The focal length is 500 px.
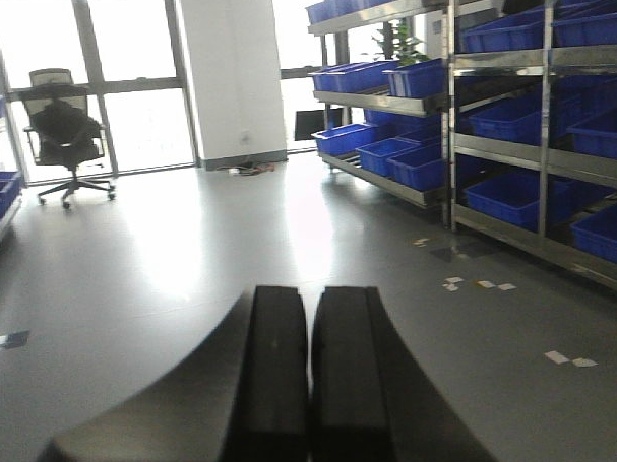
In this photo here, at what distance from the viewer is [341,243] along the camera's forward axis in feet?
9.419

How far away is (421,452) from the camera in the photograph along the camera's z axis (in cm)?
6.9

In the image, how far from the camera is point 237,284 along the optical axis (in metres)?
2.403

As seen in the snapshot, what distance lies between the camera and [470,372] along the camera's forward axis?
168.7cm

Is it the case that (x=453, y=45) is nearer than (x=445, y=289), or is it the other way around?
(x=445, y=289)

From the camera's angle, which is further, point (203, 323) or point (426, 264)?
point (426, 264)

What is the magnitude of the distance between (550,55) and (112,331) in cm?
208.0

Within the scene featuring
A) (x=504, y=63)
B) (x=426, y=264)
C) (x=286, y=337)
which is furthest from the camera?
(x=426, y=264)

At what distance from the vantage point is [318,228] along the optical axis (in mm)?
3130

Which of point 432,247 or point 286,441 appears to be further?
point 432,247

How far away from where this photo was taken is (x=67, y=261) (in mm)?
2827

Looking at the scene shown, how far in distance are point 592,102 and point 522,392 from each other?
1.592 m

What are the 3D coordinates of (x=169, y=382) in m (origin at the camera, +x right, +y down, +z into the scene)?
(-0.022, 0.024, 0.082)

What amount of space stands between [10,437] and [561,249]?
84.98 inches

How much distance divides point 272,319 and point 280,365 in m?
0.013

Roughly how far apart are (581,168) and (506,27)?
69.6cm

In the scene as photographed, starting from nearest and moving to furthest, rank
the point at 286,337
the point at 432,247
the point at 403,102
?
the point at 286,337
the point at 432,247
the point at 403,102

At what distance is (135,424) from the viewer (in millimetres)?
69

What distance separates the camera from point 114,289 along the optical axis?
7.929ft

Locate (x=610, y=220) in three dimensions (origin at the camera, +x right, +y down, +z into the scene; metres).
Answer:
(1.260, -0.045, 2.157)

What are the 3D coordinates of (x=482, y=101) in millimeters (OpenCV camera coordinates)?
(1074, -806, 3126)

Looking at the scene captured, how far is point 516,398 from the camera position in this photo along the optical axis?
1551 mm

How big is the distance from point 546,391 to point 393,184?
1.896 meters
